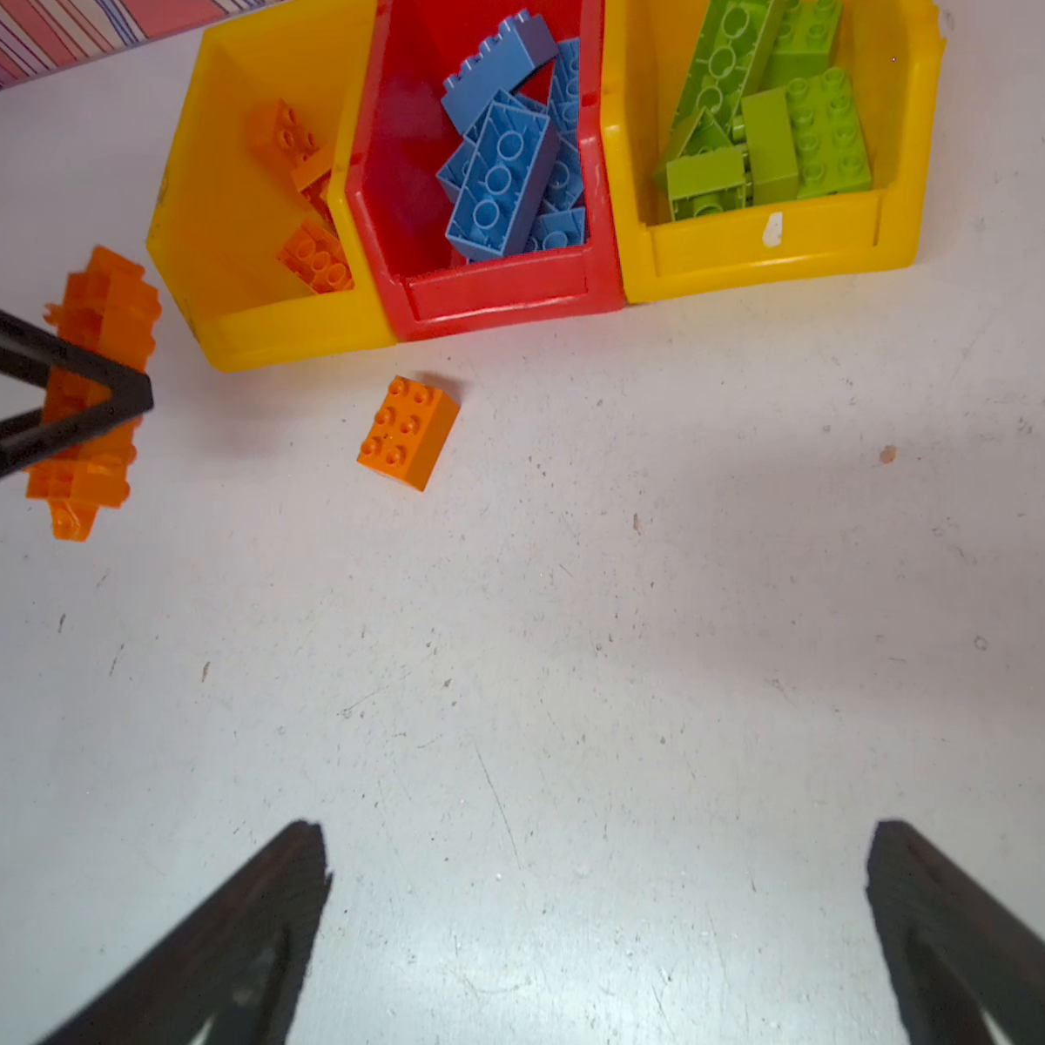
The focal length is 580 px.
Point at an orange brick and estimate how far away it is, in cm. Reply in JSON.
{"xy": [416, 415], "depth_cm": 29.6}
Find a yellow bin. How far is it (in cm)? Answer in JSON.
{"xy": [834, 233], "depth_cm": 23.7}
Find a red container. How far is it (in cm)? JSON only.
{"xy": [445, 295], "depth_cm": 28.5}
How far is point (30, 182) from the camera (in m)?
0.51
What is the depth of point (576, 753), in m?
0.25
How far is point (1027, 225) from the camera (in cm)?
25.4
